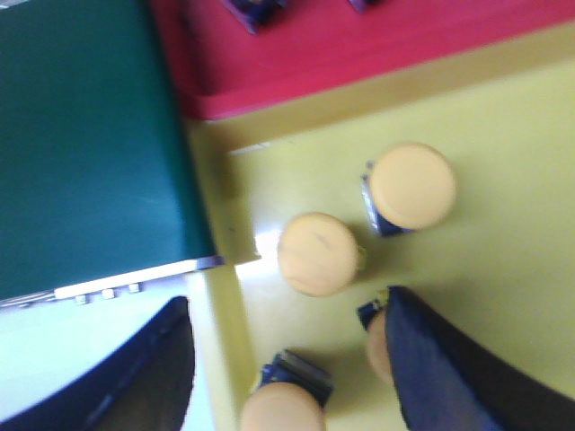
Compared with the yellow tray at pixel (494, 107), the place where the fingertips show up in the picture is lower.
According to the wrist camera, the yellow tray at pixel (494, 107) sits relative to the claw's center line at 0.03 meters up.
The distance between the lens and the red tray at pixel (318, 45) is 0.28 meters.
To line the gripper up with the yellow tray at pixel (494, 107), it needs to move 0.12 meters right.
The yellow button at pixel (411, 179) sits 0.20 meters from the camera.
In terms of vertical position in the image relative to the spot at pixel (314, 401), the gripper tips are further up.
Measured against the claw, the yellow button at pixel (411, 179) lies right.
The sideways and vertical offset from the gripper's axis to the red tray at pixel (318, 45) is 0.02 meters right and 0.07 meters up.
